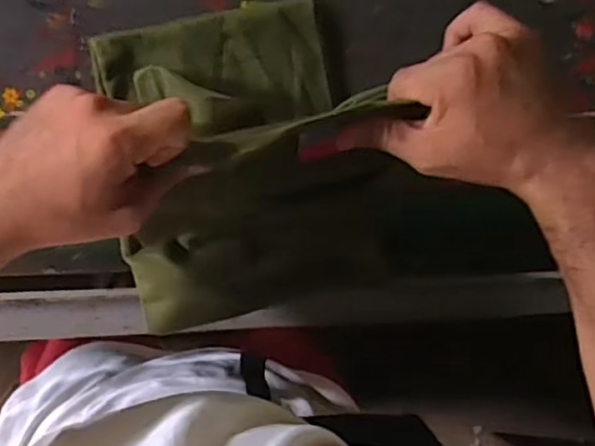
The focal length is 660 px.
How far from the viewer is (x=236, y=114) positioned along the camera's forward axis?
0.47m

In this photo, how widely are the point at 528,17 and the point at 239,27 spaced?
278 mm

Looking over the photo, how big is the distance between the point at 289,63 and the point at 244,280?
0.623 ft

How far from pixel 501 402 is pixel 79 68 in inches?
54.07

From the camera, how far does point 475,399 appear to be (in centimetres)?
163.6

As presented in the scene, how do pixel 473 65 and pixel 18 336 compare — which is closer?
pixel 473 65

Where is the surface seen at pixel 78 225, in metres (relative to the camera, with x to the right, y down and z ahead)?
(-0.125, 0.001, 0.364)

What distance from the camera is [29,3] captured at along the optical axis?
526mm

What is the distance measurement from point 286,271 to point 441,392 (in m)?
1.22

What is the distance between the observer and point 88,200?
0.36m

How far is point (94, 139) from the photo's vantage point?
346 millimetres

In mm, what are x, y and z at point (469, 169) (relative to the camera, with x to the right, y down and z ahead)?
(103, -32, 425)

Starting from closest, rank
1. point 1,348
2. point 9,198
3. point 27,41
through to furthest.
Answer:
point 9,198
point 27,41
point 1,348

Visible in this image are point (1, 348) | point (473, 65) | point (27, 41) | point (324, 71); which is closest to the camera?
point (473, 65)

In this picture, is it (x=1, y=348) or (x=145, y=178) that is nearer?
(x=145, y=178)

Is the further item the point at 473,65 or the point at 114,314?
the point at 114,314

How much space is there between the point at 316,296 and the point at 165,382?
0.15m

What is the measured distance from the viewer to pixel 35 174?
0.35 m

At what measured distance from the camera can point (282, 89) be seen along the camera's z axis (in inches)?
22.54

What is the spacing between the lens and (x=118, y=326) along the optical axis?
553mm

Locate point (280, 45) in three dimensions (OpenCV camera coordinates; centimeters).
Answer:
(-1.7, -15.2, 57.7)

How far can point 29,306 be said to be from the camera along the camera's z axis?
534 millimetres

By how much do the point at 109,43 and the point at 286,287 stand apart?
0.25 metres
